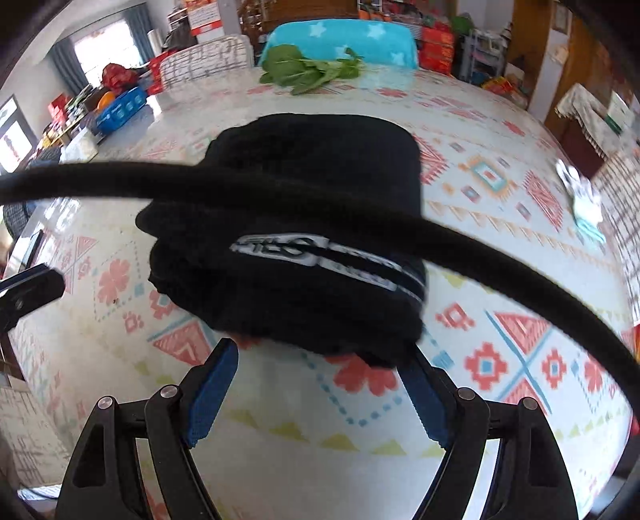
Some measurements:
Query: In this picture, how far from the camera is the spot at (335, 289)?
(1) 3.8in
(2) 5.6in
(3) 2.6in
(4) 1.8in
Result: (1)
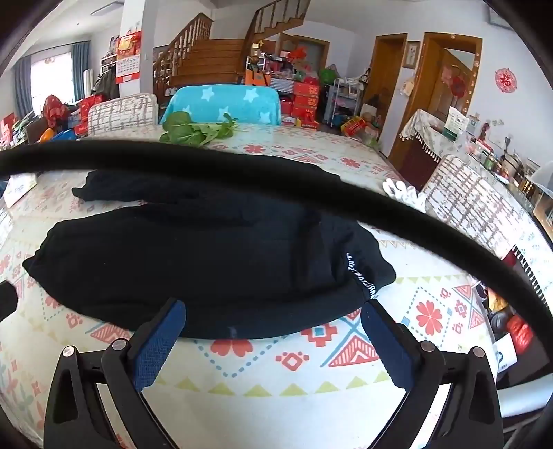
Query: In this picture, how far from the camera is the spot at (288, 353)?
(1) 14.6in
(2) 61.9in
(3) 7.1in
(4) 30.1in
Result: (3)
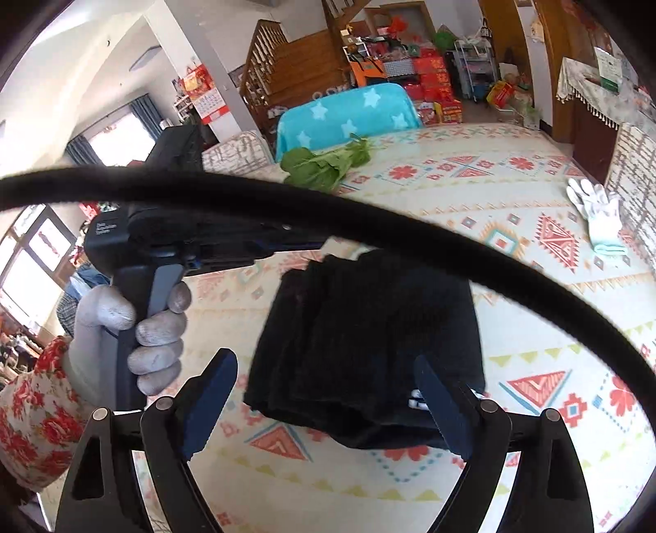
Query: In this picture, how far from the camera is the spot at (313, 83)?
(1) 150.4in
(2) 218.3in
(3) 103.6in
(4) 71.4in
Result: (3)
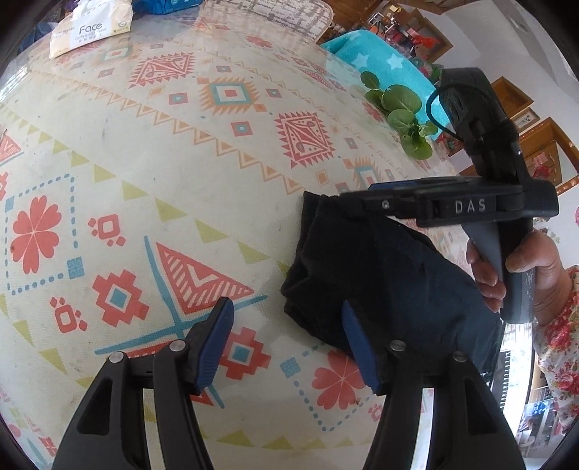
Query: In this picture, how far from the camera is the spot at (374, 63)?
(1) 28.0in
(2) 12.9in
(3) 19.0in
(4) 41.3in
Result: (3)
